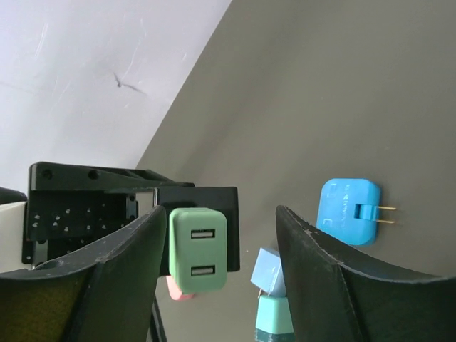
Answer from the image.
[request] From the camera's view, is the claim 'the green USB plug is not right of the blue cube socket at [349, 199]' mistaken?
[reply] No
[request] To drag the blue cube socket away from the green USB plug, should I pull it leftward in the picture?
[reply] No
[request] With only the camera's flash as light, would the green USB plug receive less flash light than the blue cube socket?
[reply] No
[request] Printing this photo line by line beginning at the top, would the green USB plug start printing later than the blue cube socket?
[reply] Yes
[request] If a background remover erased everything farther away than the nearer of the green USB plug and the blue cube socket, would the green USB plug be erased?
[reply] No
